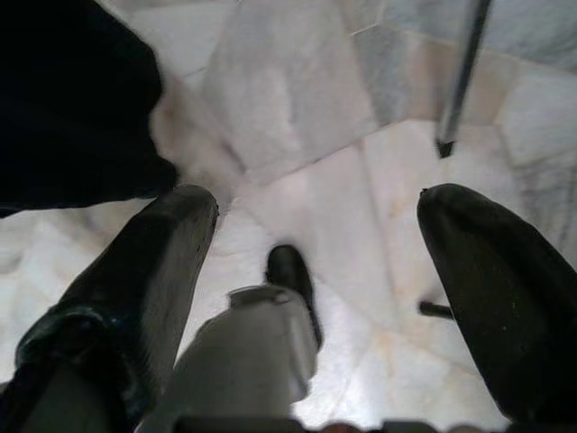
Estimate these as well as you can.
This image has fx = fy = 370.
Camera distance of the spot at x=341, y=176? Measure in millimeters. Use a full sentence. Looking through the camera, the spot at x=341, y=176 is about 587 millimeters away.
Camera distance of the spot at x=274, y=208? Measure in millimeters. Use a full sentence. Looking through the camera, the spot at x=274, y=208 is about 596 millimeters away.
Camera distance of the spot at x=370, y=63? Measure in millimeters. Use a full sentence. Looking through the camera, the spot at x=370, y=63 is about 575 millimeters away.
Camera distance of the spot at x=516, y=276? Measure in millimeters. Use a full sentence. Looking through the camera, the spot at x=516, y=276 is about 64 millimeters away.
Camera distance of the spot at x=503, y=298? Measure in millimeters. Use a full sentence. Looking through the camera, the spot at x=503, y=298 is about 67 millimeters away.
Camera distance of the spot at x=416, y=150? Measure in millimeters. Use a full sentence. Looking through the camera, the spot at x=416, y=150 is about 573 millimeters away.
